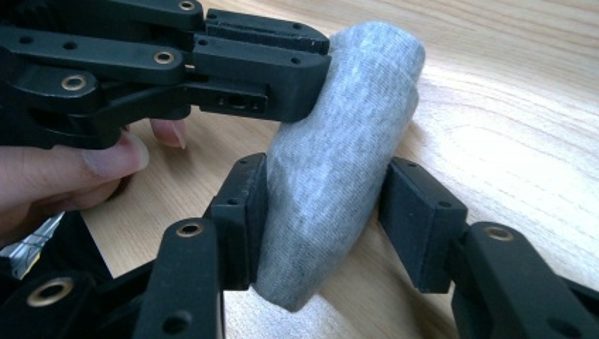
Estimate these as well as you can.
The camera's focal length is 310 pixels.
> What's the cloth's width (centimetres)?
Probably around 3.3cm.
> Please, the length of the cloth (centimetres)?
It comes to about 8.0cm.
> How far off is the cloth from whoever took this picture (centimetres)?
8.0cm.
